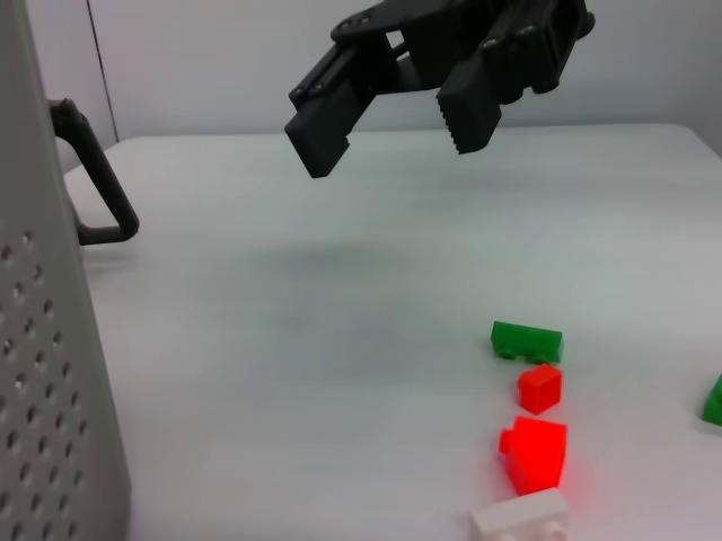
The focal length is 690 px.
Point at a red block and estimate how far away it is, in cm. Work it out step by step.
Location: (536, 453)
Edge pixels: (501, 455), (565, 455)
Size in the image = 565 − 501 = 64 px
True size ≈ 2.3 cm
Distance = focal length × true size ÷ size in the image = 690 × 2.3 ÷ 64 = 24.8 cm
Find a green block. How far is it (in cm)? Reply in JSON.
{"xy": [527, 339], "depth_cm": 32.0}
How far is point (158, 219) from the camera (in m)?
0.53
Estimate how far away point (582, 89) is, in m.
0.70
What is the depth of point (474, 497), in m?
0.25
